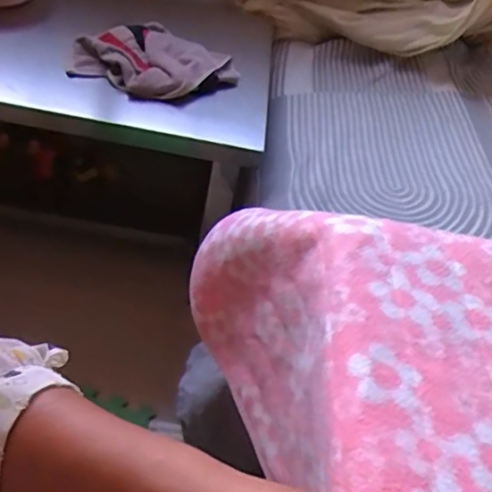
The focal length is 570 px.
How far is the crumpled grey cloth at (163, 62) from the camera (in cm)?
111.0
